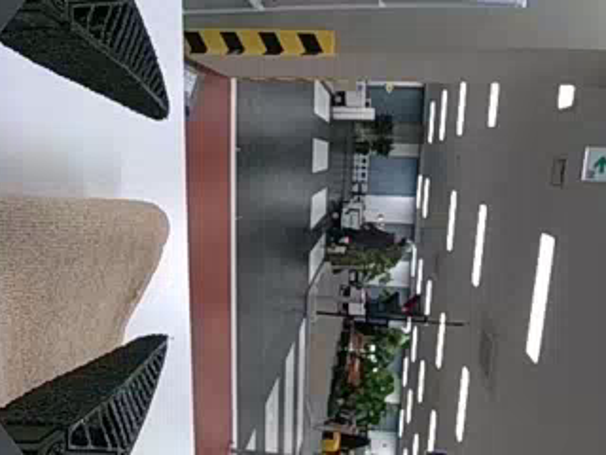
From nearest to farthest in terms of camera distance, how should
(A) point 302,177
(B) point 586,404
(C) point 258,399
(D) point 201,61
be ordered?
(D) point 201,61 < (B) point 586,404 < (C) point 258,399 < (A) point 302,177

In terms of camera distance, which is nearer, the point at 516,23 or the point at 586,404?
the point at 516,23

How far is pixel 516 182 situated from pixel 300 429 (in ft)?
16.00

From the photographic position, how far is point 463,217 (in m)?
7.54

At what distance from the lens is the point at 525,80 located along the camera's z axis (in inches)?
90.97

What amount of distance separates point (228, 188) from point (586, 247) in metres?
2.81

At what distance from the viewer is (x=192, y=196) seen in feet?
8.35

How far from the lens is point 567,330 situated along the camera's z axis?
3255 mm

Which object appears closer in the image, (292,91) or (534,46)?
(534,46)

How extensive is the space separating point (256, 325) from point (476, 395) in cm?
382.5

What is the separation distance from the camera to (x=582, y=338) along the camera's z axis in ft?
9.92

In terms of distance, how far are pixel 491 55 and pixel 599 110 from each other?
5.765 ft

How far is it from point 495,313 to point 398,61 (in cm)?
426.5

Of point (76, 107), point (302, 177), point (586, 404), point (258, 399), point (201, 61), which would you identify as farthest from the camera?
point (302, 177)

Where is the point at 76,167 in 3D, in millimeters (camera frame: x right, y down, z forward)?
(-172, -46, 324)

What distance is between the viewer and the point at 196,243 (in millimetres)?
2649

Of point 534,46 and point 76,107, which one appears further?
point 534,46

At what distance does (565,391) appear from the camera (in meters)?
3.24

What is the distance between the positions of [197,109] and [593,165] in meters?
2.58

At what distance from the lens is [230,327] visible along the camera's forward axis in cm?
335.5

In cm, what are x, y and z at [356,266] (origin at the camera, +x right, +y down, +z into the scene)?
(121.2, 86.3, 907.0)

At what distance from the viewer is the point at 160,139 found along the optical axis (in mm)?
435

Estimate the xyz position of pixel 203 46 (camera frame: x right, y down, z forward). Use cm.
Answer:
(-48.5, -89.1, 204.7)
